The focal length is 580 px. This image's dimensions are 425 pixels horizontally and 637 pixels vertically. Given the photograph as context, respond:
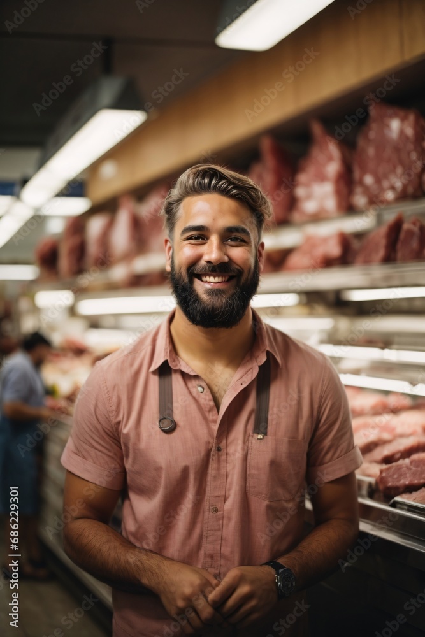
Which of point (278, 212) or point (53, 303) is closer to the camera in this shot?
point (278, 212)

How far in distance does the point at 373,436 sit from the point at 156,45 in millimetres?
3524

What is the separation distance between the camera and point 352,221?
10.5 ft

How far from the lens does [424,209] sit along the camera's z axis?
2.71 m

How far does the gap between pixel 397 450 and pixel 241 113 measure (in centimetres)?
272

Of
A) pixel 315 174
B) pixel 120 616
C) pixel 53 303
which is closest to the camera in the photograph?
pixel 120 616

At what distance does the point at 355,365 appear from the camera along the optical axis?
3.33 m

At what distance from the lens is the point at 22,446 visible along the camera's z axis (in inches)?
189

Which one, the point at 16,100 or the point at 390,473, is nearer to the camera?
the point at 390,473

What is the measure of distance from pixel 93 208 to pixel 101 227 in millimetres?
1042

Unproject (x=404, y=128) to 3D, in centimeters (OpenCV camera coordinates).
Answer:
(97, -96, 292)

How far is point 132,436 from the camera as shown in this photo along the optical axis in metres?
1.79

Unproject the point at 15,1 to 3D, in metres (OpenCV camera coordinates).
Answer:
(-1.25, -2.01, 3.64)

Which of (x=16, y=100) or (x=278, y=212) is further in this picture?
(x=16, y=100)

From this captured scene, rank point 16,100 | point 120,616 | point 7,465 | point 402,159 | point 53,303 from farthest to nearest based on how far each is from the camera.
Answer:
point 53,303 → point 16,100 → point 7,465 → point 402,159 → point 120,616

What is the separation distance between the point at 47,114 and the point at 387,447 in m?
5.38

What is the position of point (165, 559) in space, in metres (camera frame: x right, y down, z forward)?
(-0.14, 0.71, 1.68)

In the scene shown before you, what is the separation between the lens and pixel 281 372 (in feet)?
6.25

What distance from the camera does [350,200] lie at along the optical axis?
132 inches

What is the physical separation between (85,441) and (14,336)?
10.9m

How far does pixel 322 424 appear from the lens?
1.87 m

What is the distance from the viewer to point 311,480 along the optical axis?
6.32ft

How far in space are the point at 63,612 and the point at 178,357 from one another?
2974 mm
